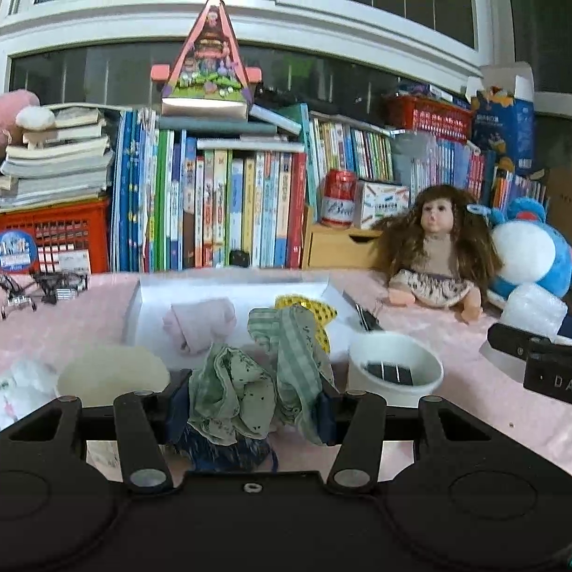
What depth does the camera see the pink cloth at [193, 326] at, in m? 0.375 metres.
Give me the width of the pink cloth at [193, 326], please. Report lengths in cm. 7.9 centimetres.
